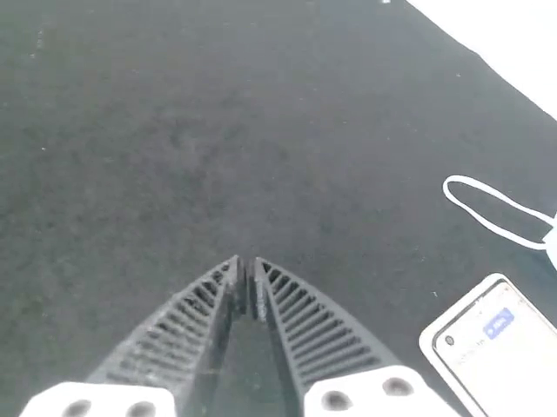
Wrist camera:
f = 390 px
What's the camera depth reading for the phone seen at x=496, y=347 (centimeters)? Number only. 20.2
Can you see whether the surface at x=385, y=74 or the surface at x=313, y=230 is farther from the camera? surface at x=385, y=74
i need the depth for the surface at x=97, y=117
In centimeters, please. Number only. 23.3
